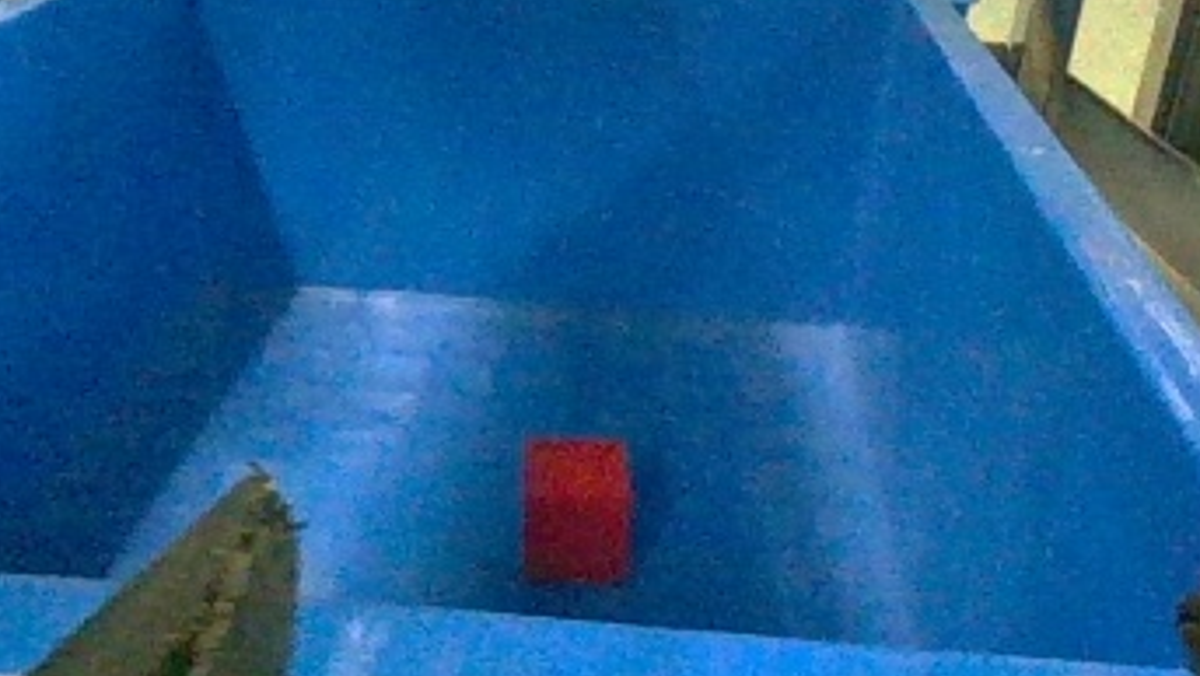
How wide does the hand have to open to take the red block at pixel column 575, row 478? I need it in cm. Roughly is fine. My estimate is 3 cm.
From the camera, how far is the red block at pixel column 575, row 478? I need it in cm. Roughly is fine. That's 47 cm.
